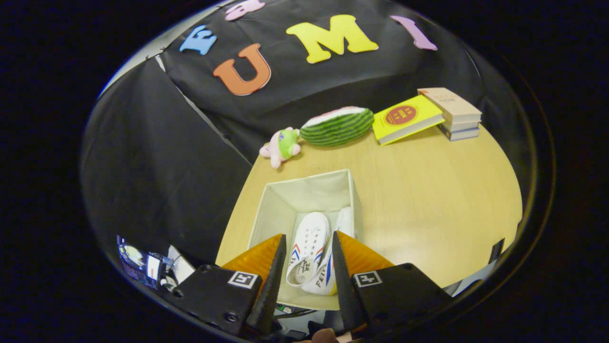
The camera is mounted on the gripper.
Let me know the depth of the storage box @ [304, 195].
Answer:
About 33.4 centimeters.
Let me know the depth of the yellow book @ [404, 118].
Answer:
About 43.4 centimeters.
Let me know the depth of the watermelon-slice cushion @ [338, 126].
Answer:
About 49.6 centimeters.
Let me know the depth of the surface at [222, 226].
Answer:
About 89.8 centimeters.
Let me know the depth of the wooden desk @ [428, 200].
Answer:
About 29.7 centimeters.
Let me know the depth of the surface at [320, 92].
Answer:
About 63.9 centimeters.
